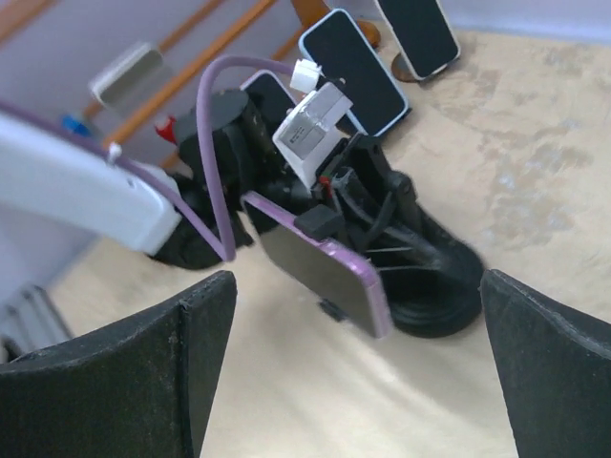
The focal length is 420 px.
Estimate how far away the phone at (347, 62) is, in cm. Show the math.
True span ≈ 15.3 cm
Edge pixels: (318, 22), (393, 126)
Span in pixels = sqrt((393 - 318)^2 + (126 - 22)^2) = 128 px
Depth = focal length * true span / span in pixels = 420 * 15.3 / 128 = 50.2 cm
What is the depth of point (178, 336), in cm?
10.3
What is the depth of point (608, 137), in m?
0.445
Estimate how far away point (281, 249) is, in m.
0.322
